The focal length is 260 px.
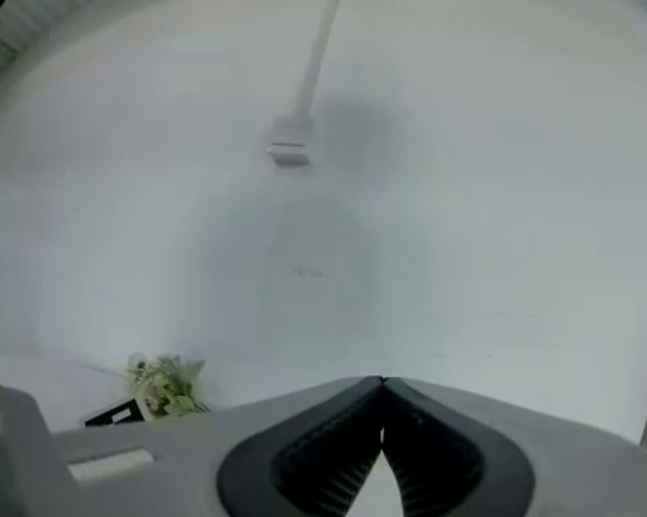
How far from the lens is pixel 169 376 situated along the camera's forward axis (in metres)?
0.48

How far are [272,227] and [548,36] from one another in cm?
95.1

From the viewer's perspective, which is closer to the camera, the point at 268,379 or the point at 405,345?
the point at 405,345

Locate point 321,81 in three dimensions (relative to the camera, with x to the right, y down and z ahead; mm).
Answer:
(-21, -408, 532)

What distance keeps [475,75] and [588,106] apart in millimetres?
341

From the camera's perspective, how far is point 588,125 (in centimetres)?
38.6

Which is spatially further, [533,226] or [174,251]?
[174,251]

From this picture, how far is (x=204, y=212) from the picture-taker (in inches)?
22.03

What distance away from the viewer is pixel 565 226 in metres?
0.39

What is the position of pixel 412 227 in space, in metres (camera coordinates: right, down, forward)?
(0.166, -0.059, 0.465)

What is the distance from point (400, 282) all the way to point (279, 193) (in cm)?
29.9

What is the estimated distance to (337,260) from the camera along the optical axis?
0.49 metres

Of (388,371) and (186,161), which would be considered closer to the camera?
(388,371)

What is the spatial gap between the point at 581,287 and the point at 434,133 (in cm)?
47.0

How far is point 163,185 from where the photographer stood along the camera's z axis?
593 millimetres

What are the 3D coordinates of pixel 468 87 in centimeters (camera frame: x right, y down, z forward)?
(31.5, -40.1, 46.1)

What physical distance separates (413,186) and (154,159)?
63.7cm

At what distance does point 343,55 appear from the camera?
1.737ft

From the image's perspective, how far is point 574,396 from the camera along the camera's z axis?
0.35m

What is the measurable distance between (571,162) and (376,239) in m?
0.50

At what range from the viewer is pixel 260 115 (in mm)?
555
